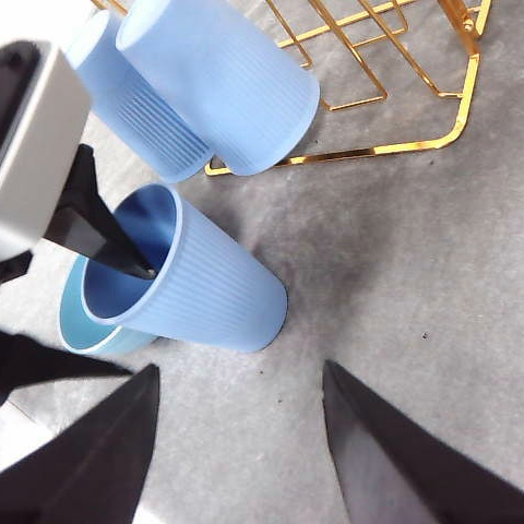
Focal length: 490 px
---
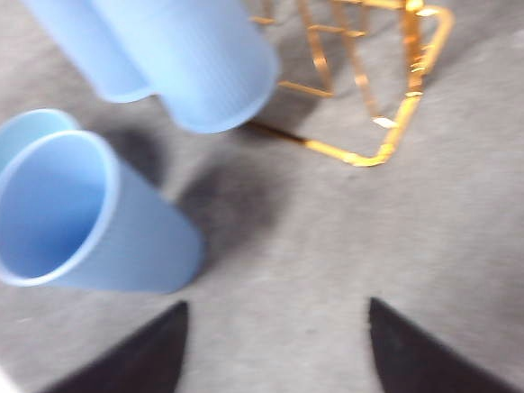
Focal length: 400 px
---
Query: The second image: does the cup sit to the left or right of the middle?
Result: left
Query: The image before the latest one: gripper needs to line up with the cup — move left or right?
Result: left
